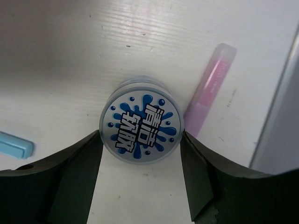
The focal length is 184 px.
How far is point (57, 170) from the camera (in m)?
0.07
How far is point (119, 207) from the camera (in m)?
0.28
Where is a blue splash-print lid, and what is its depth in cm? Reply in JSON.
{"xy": [140, 120], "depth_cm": 14.2}
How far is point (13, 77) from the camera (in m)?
0.21
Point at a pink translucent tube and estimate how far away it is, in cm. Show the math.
Location: (208, 88)
Endpoints: (198, 84), (217, 93)
Span in the image = √((217 − 198)² + (93 − 84)²) = 21 px
Real span ≈ 2.4 cm
Distance from the camera = focal length × real span / span in the image = 184 × 2.4 / 21 = 21.0 cm
